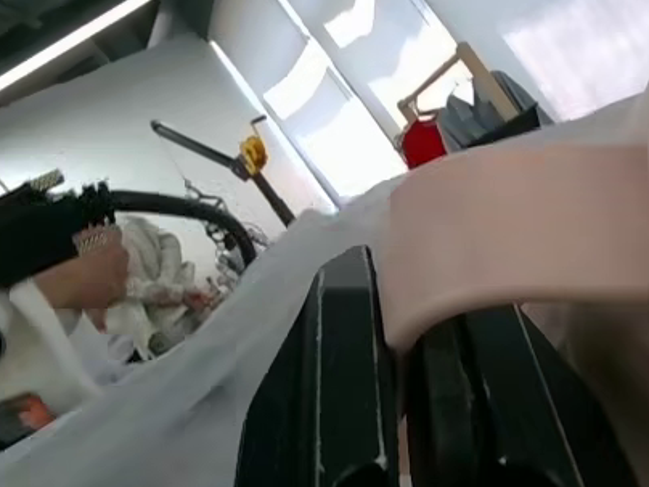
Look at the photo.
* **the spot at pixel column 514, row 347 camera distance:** 6.9 cm
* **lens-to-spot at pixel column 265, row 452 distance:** 6.4 cm
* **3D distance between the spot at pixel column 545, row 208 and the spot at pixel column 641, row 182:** 1.0 cm
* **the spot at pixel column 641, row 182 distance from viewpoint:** 6.6 cm
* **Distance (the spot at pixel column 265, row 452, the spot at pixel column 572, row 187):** 4.2 cm
